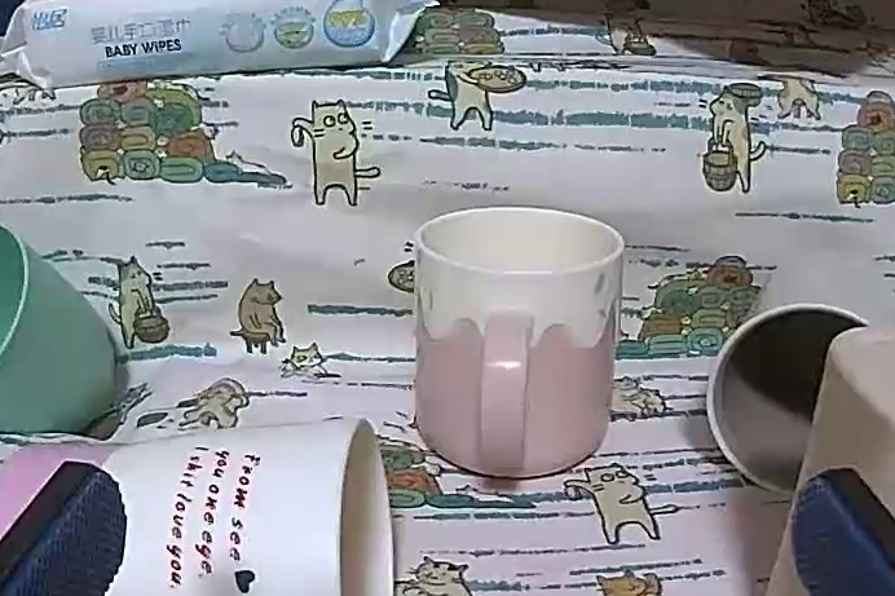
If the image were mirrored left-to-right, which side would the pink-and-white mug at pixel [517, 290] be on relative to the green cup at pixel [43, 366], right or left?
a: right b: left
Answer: b
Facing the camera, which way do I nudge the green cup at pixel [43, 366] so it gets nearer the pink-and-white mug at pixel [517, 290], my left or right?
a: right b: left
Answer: b
